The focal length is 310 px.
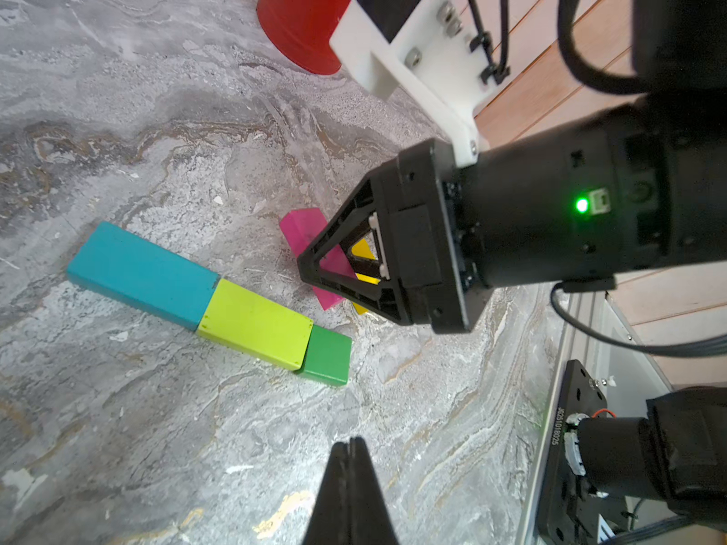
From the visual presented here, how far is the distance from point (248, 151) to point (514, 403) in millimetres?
310

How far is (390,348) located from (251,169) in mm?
159

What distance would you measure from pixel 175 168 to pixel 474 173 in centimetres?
17.3

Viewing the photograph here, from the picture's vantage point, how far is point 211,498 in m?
0.141

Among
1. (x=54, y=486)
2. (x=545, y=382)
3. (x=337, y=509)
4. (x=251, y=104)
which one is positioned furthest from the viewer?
(x=545, y=382)

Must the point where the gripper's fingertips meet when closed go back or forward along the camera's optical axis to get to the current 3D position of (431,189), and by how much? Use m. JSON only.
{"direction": "forward", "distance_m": 0.026}

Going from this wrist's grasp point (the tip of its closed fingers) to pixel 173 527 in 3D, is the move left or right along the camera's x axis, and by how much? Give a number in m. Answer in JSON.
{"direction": "left", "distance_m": 0.080}

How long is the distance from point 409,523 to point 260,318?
0.514ft

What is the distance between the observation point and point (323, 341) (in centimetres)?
18.7

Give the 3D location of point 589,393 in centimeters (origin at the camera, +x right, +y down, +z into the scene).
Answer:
(25.7, 13.0, 35.9)

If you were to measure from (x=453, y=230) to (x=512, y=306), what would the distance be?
0.264 metres

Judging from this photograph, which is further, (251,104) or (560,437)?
(560,437)

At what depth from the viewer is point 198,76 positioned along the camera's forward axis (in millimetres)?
217

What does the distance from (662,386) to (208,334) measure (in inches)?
26.58

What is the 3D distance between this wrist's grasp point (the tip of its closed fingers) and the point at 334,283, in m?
0.093

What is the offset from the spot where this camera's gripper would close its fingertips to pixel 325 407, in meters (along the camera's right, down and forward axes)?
(-0.020, 0.027, 0.094)

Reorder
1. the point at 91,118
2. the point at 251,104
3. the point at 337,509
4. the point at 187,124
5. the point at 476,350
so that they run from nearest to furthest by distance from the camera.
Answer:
the point at 337,509, the point at 91,118, the point at 187,124, the point at 251,104, the point at 476,350

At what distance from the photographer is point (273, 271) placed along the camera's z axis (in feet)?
0.655

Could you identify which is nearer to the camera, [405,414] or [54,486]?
[54,486]

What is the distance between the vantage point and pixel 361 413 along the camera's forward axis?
0.202 m

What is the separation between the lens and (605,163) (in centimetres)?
10.7

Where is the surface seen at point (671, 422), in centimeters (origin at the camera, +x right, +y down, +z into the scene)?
(24.8, 11.3, 25.7)

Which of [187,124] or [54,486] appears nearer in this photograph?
[54,486]

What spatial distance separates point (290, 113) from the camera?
25.5cm

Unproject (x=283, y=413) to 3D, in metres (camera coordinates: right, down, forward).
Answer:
(-0.047, 0.077, 0.173)

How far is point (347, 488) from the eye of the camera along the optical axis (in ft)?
0.236

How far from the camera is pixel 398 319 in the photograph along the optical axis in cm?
15.1
